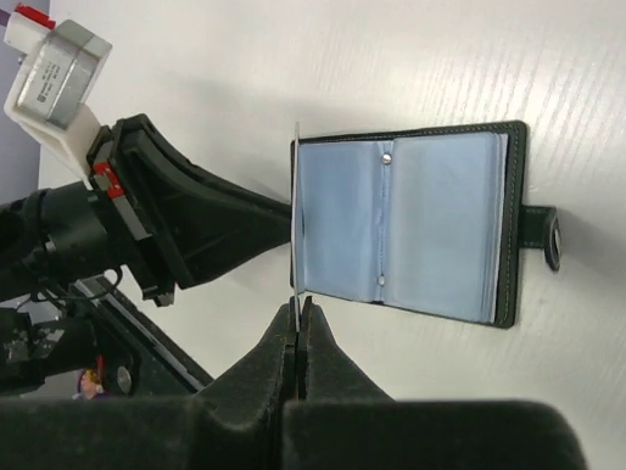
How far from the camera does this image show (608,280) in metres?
0.207

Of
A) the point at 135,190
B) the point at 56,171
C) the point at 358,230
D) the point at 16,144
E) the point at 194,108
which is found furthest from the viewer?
the point at 16,144

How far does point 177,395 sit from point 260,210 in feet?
0.838

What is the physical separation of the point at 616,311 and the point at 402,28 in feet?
0.606

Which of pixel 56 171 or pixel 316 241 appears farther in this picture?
pixel 56 171

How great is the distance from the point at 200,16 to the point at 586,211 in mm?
335

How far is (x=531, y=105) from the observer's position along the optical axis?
0.743ft

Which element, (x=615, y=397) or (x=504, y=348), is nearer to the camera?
(x=615, y=397)

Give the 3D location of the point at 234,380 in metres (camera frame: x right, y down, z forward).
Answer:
(-0.014, 0.027, 0.087)

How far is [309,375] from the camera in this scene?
0.088 m

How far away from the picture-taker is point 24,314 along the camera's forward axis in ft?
1.694

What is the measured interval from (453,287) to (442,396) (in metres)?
0.063

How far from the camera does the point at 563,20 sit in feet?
0.707

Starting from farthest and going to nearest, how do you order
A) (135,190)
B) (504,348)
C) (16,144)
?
(16,144)
(135,190)
(504,348)

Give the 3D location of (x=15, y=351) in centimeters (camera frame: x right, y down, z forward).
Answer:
(-30.3, 11.8, 48.3)

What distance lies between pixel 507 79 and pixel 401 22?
0.075 meters

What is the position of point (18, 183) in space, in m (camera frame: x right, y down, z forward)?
(-0.440, -0.077, 0.719)

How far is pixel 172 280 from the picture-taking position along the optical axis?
11.59 inches

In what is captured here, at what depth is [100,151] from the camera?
0.856 ft

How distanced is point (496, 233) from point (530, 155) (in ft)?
0.134

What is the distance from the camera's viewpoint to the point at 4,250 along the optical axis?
0.267 m

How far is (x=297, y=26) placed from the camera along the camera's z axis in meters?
0.328

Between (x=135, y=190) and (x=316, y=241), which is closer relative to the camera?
(x=135, y=190)
